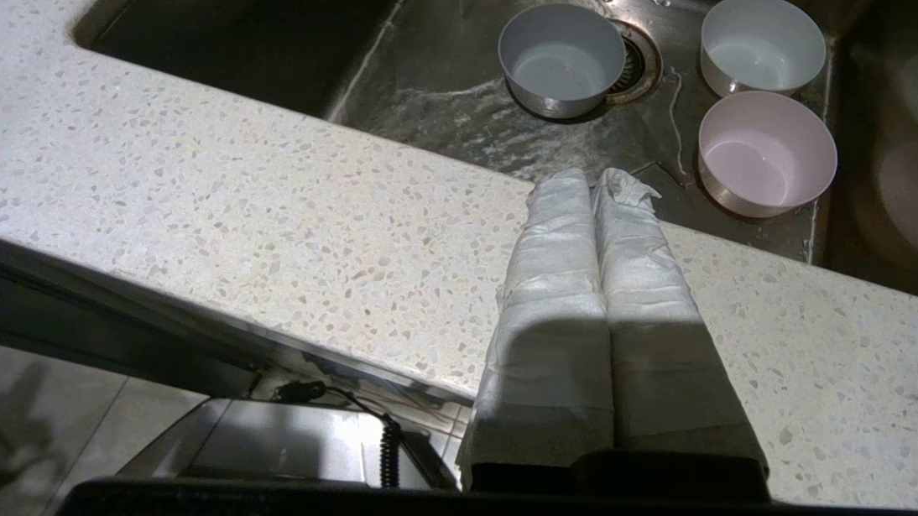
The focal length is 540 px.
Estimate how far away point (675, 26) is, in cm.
59.2
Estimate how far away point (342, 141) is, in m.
0.248
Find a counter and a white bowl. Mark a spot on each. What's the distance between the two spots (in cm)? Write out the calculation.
Counter: at (248, 205), depth ≈ 23.4 cm
White bowl: at (762, 43), depth ≈ 56.5 cm
Gap across the image ≈ 40.5 cm
Depth gap = 56.5 − 23.4 = 33.1 cm
Distance = √(gap across the image² + depth gap²) = √(40.5² + 33.1²) = 52.3 cm
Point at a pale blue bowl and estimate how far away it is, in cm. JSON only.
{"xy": [560, 57], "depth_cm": 55.3}
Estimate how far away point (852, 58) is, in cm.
54.3
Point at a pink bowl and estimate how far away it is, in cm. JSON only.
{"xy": [766, 153], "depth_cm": 50.7}
